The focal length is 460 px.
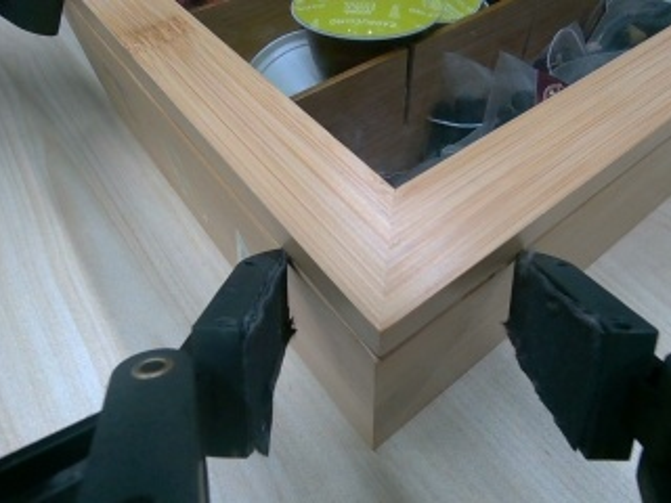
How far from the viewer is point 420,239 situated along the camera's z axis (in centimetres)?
8.6

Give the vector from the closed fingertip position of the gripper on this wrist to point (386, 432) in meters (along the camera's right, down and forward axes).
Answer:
(0.001, 0.050, 0.030)

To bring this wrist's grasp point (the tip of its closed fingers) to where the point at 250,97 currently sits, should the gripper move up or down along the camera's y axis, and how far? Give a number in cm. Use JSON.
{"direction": "up", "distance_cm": 4.0}

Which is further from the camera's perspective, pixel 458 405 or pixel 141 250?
pixel 141 250

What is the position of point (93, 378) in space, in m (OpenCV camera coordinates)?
(-0.087, 0.046, 0.168)

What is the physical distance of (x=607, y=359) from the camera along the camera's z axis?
0.213ft

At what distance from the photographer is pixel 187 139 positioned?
4.49 inches

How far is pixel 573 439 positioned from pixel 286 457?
0.327 ft

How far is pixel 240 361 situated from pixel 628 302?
168 mm

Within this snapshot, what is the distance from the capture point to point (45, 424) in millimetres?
160

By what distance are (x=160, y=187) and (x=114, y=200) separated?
0.022m

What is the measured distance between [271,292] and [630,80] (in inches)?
4.38

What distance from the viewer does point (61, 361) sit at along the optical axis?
0.173 metres

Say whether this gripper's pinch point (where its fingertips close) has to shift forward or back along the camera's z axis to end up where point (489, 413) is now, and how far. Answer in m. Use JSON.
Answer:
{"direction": "forward", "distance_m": 0.041}

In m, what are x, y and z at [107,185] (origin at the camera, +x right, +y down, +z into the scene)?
(-0.110, -0.032, 0.227)

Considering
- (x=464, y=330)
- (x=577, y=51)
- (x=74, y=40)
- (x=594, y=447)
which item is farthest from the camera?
(x=74, y=40)

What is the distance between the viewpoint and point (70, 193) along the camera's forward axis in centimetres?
22.5

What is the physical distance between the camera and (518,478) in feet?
0.460

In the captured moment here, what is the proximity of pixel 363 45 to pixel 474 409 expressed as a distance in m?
0.128

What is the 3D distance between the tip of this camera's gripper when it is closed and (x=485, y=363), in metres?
0.073

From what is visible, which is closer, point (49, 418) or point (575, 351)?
point (575, 351)

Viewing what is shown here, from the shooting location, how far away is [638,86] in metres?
0.112

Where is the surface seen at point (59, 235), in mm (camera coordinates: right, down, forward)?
(-123, -7, 209)

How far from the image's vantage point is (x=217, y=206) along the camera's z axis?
13.9 cm

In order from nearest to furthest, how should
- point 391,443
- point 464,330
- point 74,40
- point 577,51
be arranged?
point 464,330 < point 391,443 < point 577,51 < point 74,40

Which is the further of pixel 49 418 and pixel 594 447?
pixel 49 418

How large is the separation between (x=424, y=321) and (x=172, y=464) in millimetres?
43
